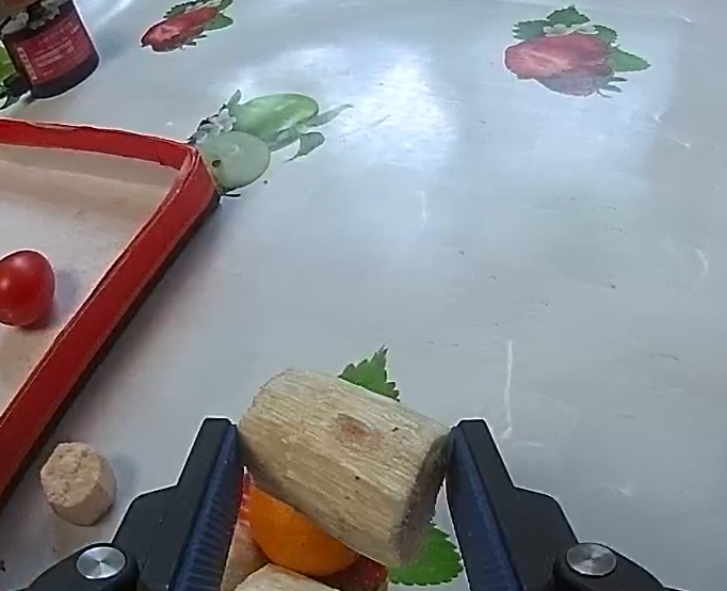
the surface at (82, 320) distance to camera	22 cm.
depth to the surface at (168, 351)	24 cm.
viewer distance to the surface at (523, 348)	21 cm.
more remote of the surface at (592, 8) and the surface at (706, 416)	The surface at (592, 8).
estimated 3D distance, the surface at (82, 320) to the surface at (523, 348)	15 cm.
direct distance the surface at (592, 8)–the surface at (706, 416)	26 cm.
depth to the surface at (675, 158)	25 cm.
